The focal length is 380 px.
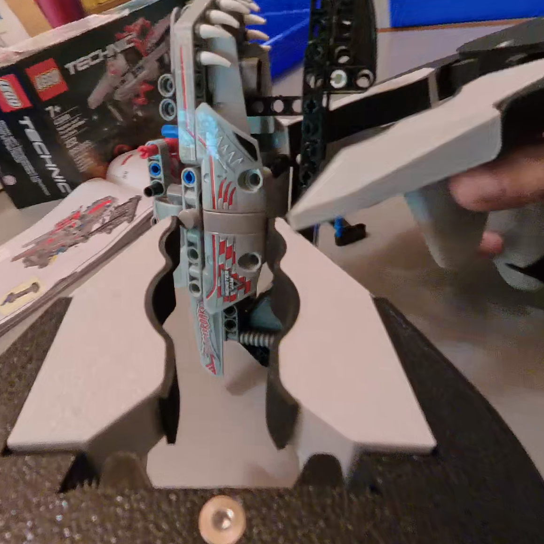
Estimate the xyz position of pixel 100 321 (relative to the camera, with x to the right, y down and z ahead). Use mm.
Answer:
(-40, 11, 84)

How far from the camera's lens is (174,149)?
14.4 cm

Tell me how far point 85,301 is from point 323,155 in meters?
0.09

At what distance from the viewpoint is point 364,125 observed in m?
0.20

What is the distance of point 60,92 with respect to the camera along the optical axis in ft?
1.13

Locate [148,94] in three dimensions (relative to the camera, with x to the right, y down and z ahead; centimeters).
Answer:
(-14.8, -21.1, 42.6)

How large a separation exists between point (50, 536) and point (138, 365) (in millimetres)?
32

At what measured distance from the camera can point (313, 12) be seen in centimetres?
11.5

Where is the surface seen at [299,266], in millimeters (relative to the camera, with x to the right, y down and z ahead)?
(7, -2, 109)

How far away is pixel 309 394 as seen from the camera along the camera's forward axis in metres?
0.07

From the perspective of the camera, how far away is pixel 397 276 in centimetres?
25.0

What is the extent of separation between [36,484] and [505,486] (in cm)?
7.1

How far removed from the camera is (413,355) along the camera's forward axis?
0.09 m

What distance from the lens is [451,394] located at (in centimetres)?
7.7

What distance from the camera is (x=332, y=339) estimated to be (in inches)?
3.38
